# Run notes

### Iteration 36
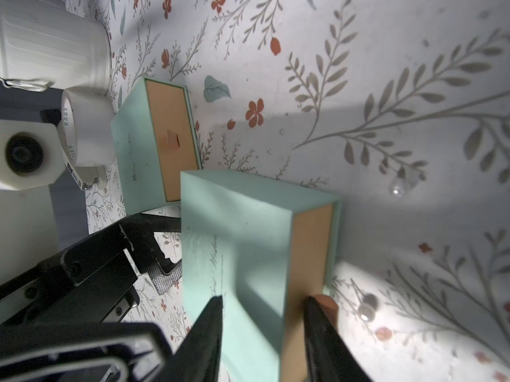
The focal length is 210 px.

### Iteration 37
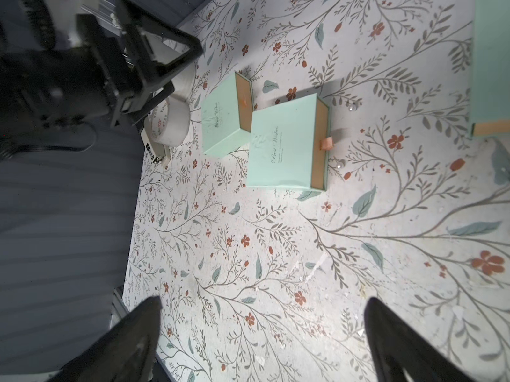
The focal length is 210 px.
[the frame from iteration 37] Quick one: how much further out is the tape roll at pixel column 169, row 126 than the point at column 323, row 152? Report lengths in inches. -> 8.2 inches.
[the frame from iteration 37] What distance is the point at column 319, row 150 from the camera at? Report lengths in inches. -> 8.7 inches.
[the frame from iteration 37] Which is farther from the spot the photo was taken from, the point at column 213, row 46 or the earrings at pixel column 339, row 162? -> The point at column 213, row 46.
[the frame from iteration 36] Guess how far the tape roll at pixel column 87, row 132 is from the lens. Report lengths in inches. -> 11.3 inches.
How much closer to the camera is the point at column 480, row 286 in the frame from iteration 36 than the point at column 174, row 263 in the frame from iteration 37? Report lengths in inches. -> 14.5 inches.
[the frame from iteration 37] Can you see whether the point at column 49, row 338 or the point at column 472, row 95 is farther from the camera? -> The point at column 49, row 338.
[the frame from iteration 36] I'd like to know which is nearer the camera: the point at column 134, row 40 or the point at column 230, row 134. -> The point at column 230, row 134.
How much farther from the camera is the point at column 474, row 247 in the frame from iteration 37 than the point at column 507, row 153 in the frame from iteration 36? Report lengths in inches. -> 3.3 inches.
